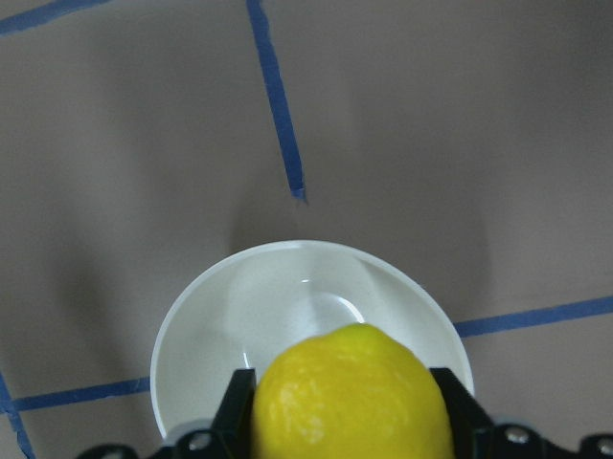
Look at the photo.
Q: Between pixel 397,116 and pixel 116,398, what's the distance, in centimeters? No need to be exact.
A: 26
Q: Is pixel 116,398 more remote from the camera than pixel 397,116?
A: yes
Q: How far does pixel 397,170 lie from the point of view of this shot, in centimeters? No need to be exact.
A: 25
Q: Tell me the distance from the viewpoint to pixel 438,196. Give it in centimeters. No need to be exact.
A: 25
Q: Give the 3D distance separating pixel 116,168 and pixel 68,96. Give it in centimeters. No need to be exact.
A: 5
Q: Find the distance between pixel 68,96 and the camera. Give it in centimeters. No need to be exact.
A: 27
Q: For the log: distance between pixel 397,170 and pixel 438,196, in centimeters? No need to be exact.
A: 3
